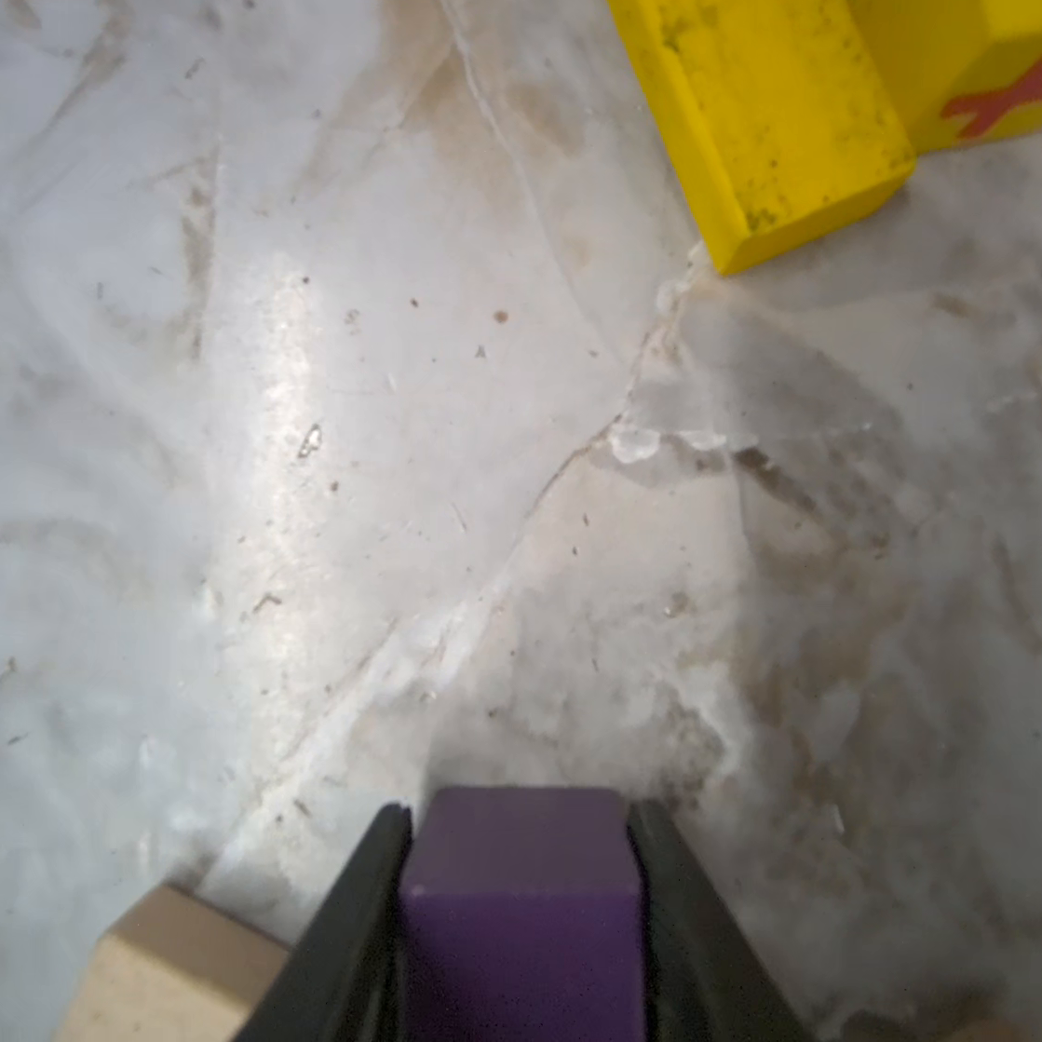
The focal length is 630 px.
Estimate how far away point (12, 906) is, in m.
0.105
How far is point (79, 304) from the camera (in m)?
0.113
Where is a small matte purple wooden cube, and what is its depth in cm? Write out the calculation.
Position in the image: (519, 885)
Endpoints: (402, 914), (642, 914)
Size in pixels = 642 - 402 = 240 px
Physical size ≈ 2.9 cm
Depth = focal length × physical size / size in pixels = 630 × 2.9 / 240 = 7.6 cm
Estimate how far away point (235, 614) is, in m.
0.108
